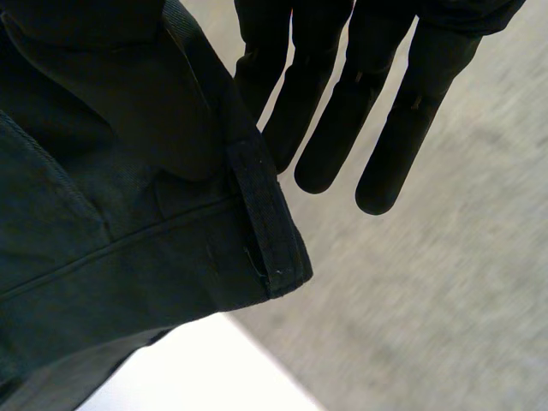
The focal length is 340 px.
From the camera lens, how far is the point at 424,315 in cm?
57.7

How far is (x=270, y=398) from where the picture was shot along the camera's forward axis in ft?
1.855

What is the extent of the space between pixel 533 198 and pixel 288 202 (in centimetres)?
41.1

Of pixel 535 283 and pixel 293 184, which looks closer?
pixel 535 283

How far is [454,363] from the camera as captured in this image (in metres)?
0.556

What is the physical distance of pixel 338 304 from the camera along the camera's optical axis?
2.080 ft

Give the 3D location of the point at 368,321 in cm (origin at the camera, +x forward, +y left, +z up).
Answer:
(61.1, -17.8, -21.6)

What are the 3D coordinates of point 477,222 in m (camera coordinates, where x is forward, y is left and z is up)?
(0.556, -0.343, -0.032)

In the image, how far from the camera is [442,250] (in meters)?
0.573

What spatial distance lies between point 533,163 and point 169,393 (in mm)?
671

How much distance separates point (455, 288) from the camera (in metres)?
0.562

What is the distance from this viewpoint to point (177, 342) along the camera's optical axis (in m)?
0.568

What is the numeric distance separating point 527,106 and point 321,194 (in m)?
0.366

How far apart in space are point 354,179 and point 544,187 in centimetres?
29.4

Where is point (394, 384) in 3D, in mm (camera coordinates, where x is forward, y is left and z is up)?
(589, -217, -321)

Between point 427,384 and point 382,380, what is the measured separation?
0.244 feet

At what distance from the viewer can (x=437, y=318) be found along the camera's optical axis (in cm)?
56.9

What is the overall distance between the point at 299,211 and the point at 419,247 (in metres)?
0.229

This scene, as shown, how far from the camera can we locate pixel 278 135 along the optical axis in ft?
0.455
